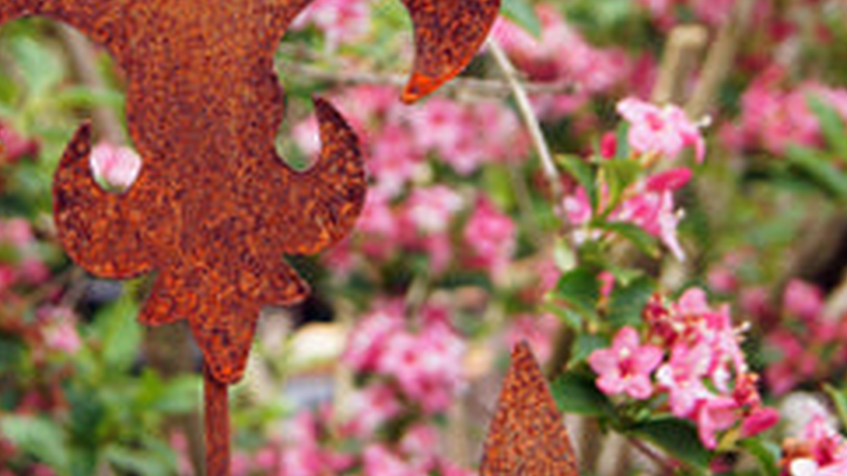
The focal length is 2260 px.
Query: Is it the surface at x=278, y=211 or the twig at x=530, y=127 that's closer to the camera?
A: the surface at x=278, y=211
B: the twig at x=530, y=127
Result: A
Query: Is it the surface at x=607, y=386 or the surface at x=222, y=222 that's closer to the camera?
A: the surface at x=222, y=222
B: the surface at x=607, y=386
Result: A
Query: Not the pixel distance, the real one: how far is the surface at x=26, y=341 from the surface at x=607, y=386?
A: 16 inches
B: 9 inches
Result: A
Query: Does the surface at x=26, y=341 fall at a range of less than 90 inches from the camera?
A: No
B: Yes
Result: B
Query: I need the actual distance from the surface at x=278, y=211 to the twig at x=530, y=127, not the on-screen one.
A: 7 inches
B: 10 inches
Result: A
